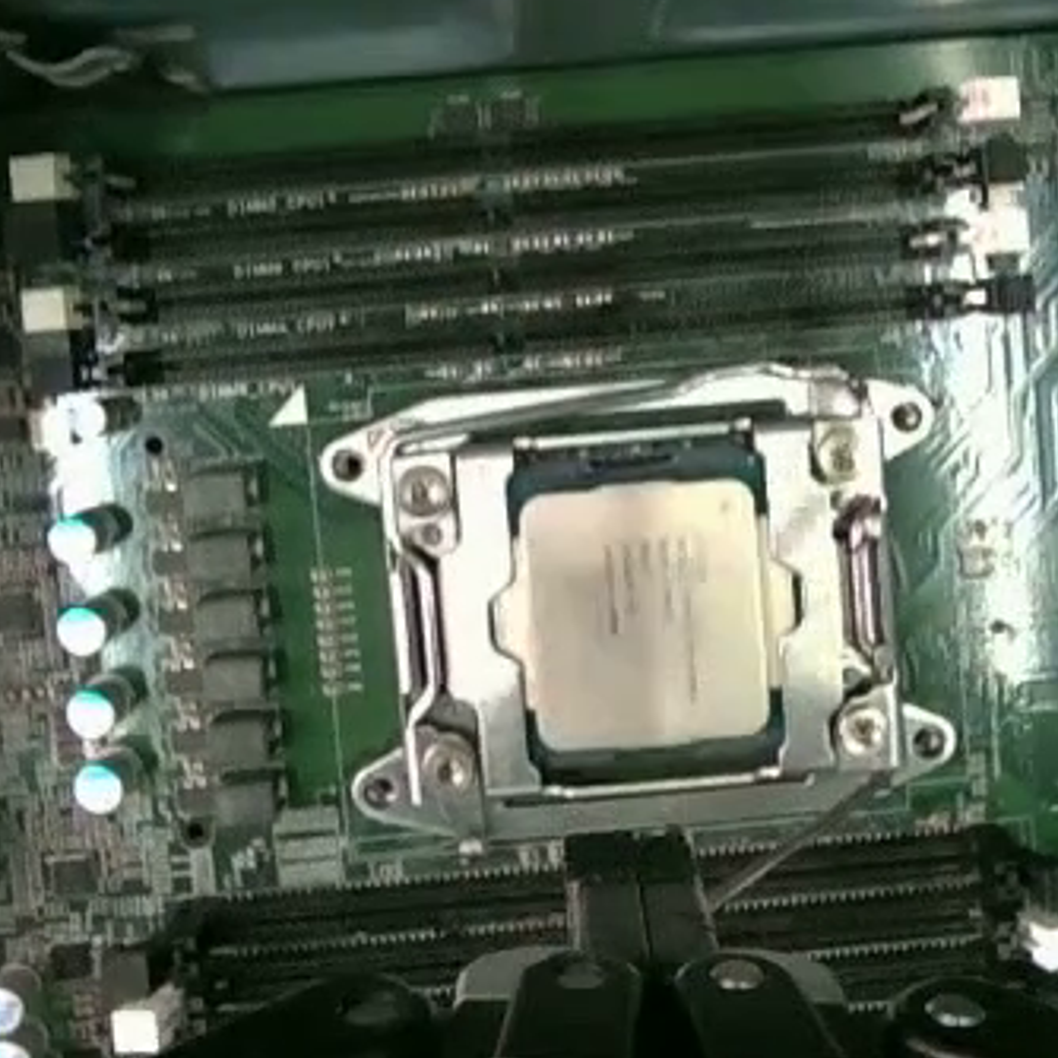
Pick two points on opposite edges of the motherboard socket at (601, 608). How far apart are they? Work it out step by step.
Actual span ≈ 8.2 cm
Edge pixels: (395, 622), (891, 589)
Span in the image = √((891 − 395)² + (622 − 589)²) = 497 px
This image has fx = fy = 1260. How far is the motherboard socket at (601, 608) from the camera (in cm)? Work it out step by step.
Depth = focal length × actual span ÷ span in the image = 1260 × 8.2 ÷ 497 = 20.8 cm
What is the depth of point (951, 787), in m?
0.216
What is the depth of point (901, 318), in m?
0.210
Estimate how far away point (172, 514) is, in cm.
20.9
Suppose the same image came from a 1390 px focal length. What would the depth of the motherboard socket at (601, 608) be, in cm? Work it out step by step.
Depth = focal length × actual span ÷ span in the image = 1390 × 8.2 ÷ 497 = 22.9 cm
